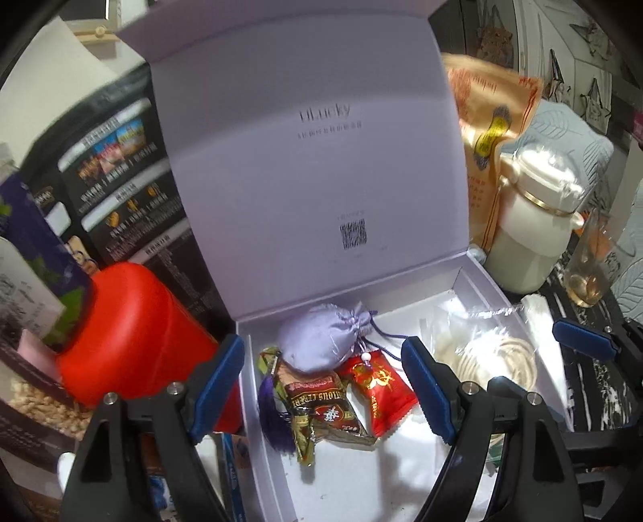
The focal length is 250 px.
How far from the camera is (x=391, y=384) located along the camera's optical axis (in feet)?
0.510

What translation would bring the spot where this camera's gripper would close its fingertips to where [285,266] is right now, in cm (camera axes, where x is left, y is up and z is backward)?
(2.3, 3.8, -3.5)

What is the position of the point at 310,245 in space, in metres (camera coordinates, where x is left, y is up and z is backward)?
(0.007, 0.017, -0.162)

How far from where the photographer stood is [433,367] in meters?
0.086

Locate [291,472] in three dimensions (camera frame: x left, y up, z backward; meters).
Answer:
(0.022, -0.153, -0.141)

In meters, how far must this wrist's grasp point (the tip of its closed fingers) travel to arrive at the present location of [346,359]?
0.056

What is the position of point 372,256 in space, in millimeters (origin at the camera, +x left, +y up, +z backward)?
(-37, 11, -174)

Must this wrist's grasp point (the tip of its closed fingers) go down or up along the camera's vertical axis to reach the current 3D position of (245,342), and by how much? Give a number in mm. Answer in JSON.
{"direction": "down", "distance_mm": 20}

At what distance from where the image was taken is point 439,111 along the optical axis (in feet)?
0.442

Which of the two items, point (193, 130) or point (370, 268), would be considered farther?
point (370, 268)

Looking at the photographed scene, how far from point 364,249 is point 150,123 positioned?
0.176m

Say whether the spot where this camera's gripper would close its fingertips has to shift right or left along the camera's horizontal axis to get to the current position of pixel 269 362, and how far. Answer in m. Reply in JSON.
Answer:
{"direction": "left", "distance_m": 0.037}

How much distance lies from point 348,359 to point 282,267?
0.084 m

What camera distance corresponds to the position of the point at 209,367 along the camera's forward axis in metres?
0.086

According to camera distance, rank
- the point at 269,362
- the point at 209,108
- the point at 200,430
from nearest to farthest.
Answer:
the point at 200,430, the point at 209,108, the point at 269,362

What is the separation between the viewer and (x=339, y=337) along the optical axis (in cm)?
16.3

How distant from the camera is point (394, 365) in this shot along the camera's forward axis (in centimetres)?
18.7

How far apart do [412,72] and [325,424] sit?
24.6 cm

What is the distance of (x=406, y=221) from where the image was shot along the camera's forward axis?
166 mm

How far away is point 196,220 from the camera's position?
0.142m

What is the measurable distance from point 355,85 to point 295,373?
0.646 ft

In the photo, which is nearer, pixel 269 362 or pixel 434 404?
pixel 434 404

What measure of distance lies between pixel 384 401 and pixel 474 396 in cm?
9.5

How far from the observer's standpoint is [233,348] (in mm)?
101

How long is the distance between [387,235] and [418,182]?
4.5cm

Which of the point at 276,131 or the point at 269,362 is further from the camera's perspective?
the point at 269,362

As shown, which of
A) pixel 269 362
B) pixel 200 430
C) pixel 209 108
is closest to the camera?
pixel 200 430
